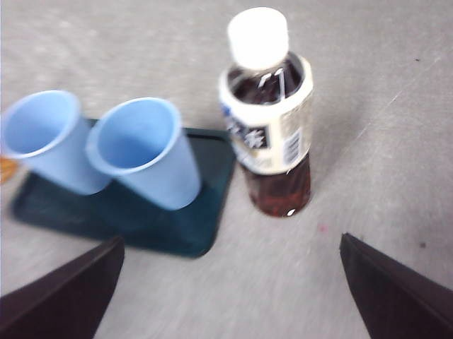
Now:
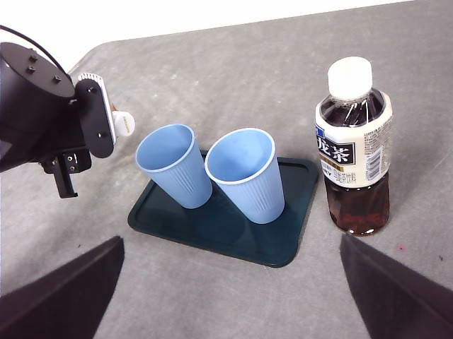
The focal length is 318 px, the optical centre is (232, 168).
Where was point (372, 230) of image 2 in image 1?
[293, 211]
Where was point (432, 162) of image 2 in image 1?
[353, 131]
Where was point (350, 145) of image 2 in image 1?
[264, 127]
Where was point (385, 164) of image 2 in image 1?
[305, 146]
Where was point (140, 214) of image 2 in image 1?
[21, 206]
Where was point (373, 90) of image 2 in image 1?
[290, 54]
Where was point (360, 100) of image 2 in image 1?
[274, 70]
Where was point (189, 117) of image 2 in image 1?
[84, 77]
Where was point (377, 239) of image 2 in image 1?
[298, 220]
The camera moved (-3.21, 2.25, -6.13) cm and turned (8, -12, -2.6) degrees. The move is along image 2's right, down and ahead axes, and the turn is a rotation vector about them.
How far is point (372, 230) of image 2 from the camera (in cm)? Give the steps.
Match in image 1: (293, 211)
Lens distortion: small
Corrected for the turn = (293, 211) rotated by (-8, 12, 2.6) degrees = (366, 267)
Parallax in y = 267 − 230 = 37 px
Pixels from centre = 267 − 168 = 99 px
Depth = (focal length × move down − pixels from centre × move ahead) / parallax = (318 × 2.25 − 99 × (-6.13)) / 37 = (715.5 − (-606.87)) / 37 = 1322.37 / 37 = 35.7 cm
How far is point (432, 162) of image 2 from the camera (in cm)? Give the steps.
Match in image 1: (353, 131)
Lens distortion: small
Corrected for the turn = (353, 131) rotated by (-8, 12, 2.6) degrees = (437, 182)
Parallax in y = 182 − 162 = 20 px
Pixels from centre = 182 − 168 = 14 px
Depth = (focal length × move down − pixels from centre × move ahead) / parallax = (318 × 2.25 − 14 × (-6.13)) / 20 = (715.5 − (-85.82)) / 20 = 801.32 / 20 = 40.1 cm
